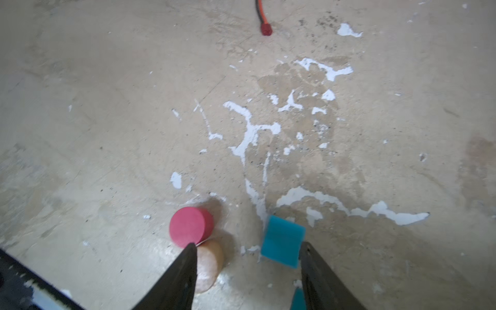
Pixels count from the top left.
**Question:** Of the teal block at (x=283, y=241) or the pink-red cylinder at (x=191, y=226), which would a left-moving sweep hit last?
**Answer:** The pink-red cylinder

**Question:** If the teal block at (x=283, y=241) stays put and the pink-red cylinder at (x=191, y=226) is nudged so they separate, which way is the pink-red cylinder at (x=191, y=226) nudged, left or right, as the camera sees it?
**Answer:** Left

